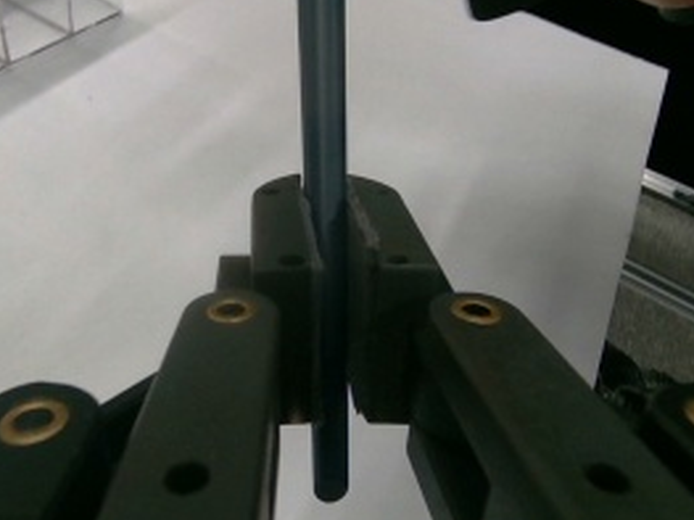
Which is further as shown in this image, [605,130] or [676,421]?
[605,130]

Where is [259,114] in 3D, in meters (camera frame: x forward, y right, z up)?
(0.291, -0.045, 0.074)

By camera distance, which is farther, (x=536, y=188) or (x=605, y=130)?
(x=605, y=130)

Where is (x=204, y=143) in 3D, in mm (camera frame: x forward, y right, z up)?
(265, -67, 54)

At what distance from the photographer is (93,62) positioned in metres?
0.285

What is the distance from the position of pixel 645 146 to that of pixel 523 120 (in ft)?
0.260

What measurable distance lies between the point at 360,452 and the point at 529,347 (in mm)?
124

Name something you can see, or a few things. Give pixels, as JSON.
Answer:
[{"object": "pen", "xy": [323, 122]}]

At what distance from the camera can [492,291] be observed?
252 millimetres

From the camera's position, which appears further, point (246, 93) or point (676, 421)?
point (246, 93)

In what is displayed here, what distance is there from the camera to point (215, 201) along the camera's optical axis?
9.58 inches

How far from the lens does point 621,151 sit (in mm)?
356

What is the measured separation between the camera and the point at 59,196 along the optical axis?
22.2 cm

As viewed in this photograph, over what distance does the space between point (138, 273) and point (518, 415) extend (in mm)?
175

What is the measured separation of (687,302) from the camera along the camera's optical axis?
1.629 m

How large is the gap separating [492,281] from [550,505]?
209 millimetres

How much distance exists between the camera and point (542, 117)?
1.176 feet

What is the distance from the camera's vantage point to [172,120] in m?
0.270
